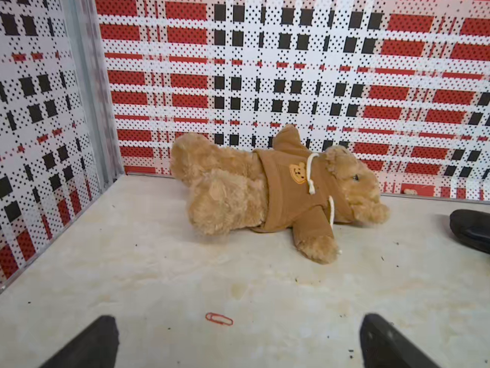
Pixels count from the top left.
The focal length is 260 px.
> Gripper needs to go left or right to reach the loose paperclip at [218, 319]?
Left
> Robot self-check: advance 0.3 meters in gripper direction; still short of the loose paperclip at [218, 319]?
No
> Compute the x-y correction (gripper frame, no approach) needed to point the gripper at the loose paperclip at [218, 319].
Left 0.018 meters, down 0.139 meters
